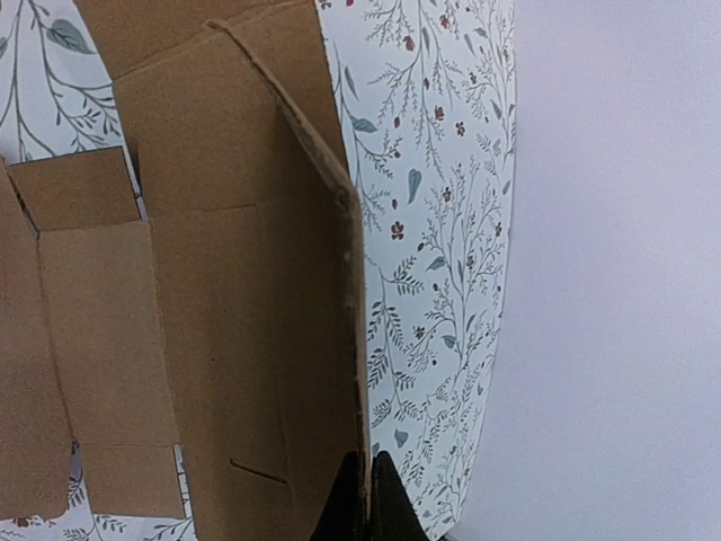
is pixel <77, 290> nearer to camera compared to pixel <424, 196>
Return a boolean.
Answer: True
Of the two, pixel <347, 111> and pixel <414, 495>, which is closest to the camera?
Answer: pixel <414, 495>
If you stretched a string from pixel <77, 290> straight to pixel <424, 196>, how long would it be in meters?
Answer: 0.287
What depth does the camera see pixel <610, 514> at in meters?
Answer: 0.377
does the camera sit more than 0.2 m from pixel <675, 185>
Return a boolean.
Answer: True
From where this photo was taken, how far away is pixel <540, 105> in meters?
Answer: 0.441
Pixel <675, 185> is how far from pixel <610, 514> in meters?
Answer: 0.435
